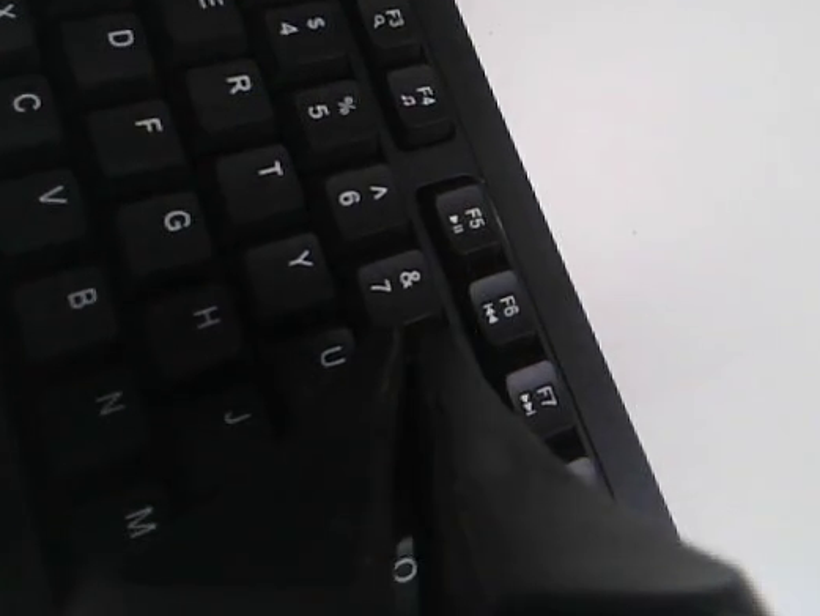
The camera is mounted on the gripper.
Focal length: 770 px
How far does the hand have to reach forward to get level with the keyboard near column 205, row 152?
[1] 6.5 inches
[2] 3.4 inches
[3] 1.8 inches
[3] 1.8 inches
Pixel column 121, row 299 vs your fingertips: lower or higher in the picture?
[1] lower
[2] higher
[2] higher
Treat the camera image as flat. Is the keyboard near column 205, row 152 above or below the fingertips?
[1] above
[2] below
[1] above
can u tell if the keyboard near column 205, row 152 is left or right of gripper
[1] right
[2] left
[2] left
